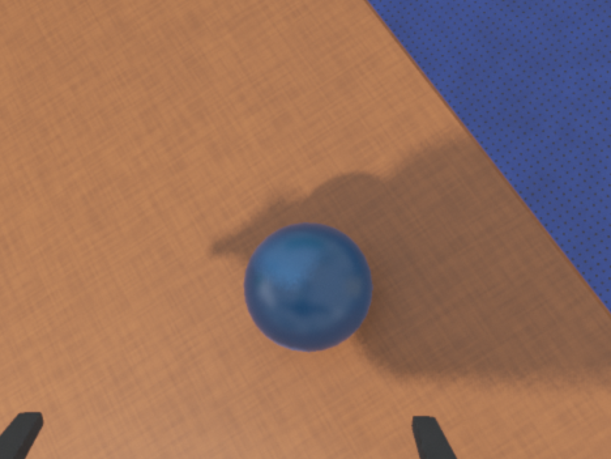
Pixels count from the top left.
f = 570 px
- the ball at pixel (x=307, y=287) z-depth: 16.8 centimetres
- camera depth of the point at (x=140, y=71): 24.3 centimetres
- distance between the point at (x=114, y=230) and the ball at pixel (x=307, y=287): 9.9 centimetres
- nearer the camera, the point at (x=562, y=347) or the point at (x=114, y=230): The point at (x=562, y=347)
